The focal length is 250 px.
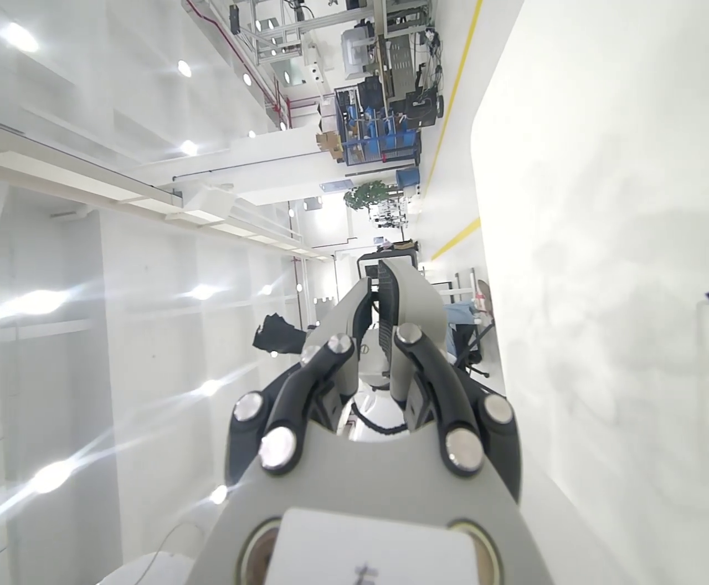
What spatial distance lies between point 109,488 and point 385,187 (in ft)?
21.81

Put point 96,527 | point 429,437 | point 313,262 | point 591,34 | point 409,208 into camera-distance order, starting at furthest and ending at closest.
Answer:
point 313,262 > point 409,208 > point 96,527 > point 591,34 > point 429,437

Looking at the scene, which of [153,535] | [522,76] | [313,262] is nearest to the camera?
[522,76]

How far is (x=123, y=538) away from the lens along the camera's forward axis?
3162 millimetres

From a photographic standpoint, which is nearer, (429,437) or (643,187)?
(429,437)

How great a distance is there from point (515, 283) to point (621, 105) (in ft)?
0.76

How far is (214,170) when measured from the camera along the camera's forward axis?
5.26 meters

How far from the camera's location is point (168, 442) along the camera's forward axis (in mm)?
3850

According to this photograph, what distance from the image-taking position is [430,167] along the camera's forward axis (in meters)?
4.41

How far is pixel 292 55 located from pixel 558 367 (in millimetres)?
4754

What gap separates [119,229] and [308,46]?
413.9 cm

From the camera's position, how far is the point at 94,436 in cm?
319.0

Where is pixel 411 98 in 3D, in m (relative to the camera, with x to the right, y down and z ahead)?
(0.505, -2.453, 3.451)

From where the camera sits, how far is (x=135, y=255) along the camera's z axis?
408.8 cm

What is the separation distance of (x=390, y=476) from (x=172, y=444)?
5.65 metres

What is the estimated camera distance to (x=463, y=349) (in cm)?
227.9

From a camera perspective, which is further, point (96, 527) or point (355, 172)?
point (355, 172)

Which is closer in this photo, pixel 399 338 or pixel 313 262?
pixel 399 338

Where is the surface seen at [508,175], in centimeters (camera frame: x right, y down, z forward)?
(19.8, -14.6, 36.7)

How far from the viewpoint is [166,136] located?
4297 millimetres

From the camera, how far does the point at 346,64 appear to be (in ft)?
11.71

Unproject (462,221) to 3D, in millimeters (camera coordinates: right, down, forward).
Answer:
(1045, -626, 2978)
